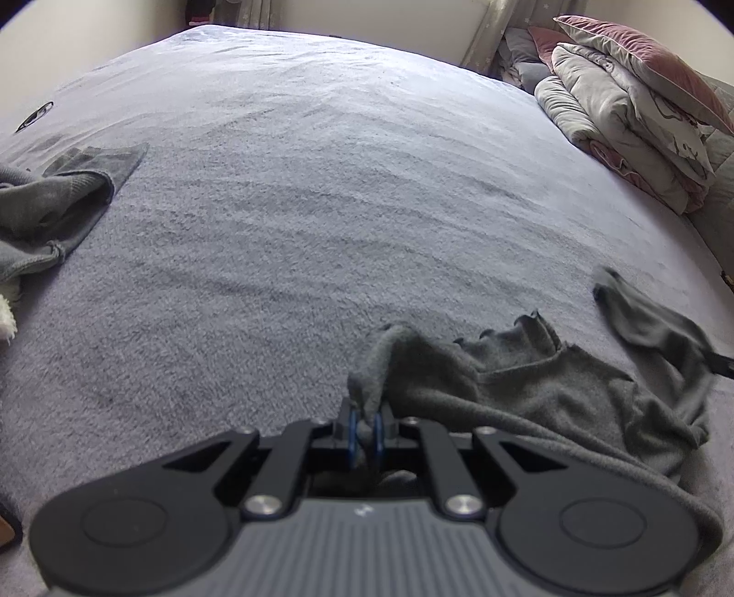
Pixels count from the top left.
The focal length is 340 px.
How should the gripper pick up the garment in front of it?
Pinch a raised fold of the fabric firmly between the fingers and lift slowly so it doesn't slip or snag.
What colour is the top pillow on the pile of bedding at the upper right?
The top pillow is a dusty pink.
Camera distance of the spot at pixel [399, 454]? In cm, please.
It's roughly 10.0 centimetres from the lens.
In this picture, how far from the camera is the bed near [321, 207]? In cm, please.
Roughly 27.6 centimetres.
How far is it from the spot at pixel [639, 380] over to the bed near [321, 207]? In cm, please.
That's roughly 32.4 centimetres.
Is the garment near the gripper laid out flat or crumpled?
It is crumpled, with the fabric bunched up between the gripper's fingers.
